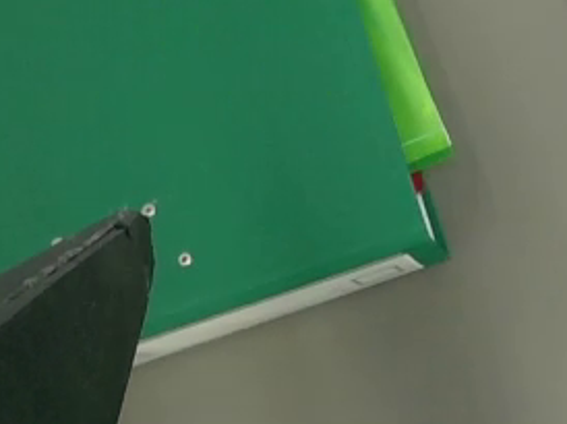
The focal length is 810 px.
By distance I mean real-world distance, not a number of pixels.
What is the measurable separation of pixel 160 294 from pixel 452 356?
0.15 metres

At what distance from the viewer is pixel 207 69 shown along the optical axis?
431 millimetres

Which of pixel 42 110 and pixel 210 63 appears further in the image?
pixel 42 110

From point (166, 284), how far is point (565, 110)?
9.07 inches

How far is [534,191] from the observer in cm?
42.6

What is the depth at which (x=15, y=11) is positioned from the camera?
492mm

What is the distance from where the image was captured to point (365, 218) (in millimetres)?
378

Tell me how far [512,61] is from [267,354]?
21.4cm

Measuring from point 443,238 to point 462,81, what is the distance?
0.302ft

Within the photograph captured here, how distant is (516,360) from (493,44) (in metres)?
0.18

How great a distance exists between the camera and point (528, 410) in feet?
1.33

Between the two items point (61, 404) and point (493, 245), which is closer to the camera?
point (61, 404)

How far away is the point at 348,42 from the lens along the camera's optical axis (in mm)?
404

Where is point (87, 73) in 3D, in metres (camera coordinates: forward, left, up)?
(0.460, 0.108, 0.078)

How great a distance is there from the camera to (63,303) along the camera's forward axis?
11.8 cm

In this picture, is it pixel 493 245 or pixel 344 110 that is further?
pixel 493 245

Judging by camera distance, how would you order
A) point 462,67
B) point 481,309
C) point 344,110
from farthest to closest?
point 462,67
point 481,309
point 344,110

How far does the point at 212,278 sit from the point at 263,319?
0.06 meters

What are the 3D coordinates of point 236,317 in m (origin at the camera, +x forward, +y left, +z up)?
(0.424, 0.023, -0.053)

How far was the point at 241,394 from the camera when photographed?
0.46 metres

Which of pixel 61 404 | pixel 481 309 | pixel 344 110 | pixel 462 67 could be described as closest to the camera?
pixel 61 404

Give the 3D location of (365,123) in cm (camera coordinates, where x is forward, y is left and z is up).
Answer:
(38.9, -4.0, 4.3)

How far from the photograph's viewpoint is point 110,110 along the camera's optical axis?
1.467 ft
